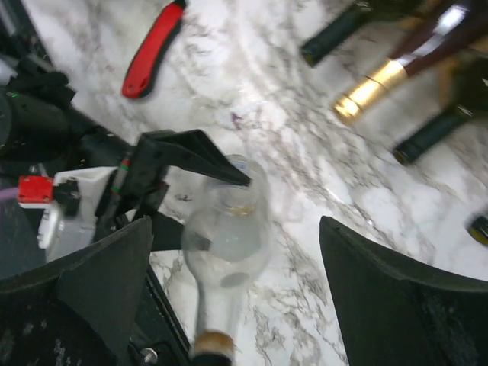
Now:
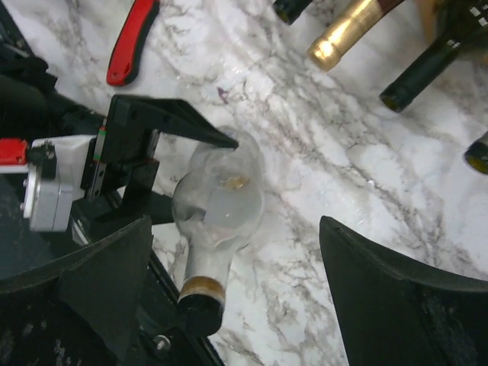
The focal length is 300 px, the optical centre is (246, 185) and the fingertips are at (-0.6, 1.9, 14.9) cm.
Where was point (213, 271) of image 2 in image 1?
[222, 320]
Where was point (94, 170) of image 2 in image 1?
[110, 199]
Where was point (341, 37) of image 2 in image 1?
[366, 99]
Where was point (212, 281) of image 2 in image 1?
[223, 336]
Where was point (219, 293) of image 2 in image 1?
[229, 348]
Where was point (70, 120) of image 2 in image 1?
[88, 143]
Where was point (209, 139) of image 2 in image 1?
[224, 176]
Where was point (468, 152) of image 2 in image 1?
[471, 224]
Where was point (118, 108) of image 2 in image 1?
[144, 147]
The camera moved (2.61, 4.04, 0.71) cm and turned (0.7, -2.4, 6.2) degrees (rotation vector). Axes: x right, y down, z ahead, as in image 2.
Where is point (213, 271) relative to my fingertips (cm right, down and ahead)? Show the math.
In image 1: (222, 320)
Lens distortion: small
Corrected for the turn = (222, 320) rotated by (-0.7, 2.4, -6.2) degrees = (249, 325)
Parallax in y = 325 - 271 = 54 px
Pixels from centre = 325 - 185 = 140 px
Depth = (focal length * move down - pixels from centre * move ahead) / parallax = (300 * 4.04 - 140 * 0.71) / 54 = (1212 - 99.4) / 54 = 1112.6 / 54 = 20.6 cm
Right of the camera = (x - centre x) * depth / focal length = (213 - 246) * 20.6 / 300 = -2.3 cm
Down from the camera = (y - centre y) * depth / focal length = (271 - 185) * 20.6 / 300 = 5.9 cm
Offset = (right, down, depth) - fingertips = (-2.3, 5.9, 20.6) - (-0.6, 1.9, 14.9) = (-1.7, 4.0, 5.7) cm
Between the fingers? no
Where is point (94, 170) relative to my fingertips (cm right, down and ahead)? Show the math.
In image 1: (110, 199)
Lens distortion: small
Corrected for the turn = (110, 199) rotated by (-0.7, 2.4, -6.2) degrees = (127, 216)
Parallax in y = 216 - 170 = 46 px
Pixels from centre = 216 - 185 = 31 px
Depth = (focal length * move down - pixels from centre * move ahead) / parallax = (300 * 4.04 - 31 * 0.71) / 46 = (1212 - 22.01) / 46 = 1189.99 / 46 = 25.9 cm
Right of the camera = (x - centre x) * depth / focal length = (94 - 246) * 25.9 / 300 = -13.1 cm
Down from the camera = (y - centre y) * depth / focal length = (170 - 185) * 25.9 / 300 = -1.3 cm
Offset = (right, down, depth) - fingertips = (-13.1, -1.3, 25.9) - (-0.6, 1.9, 14.9) = (-12.5, -3.2, 11.0) cm
Between the fingers? no
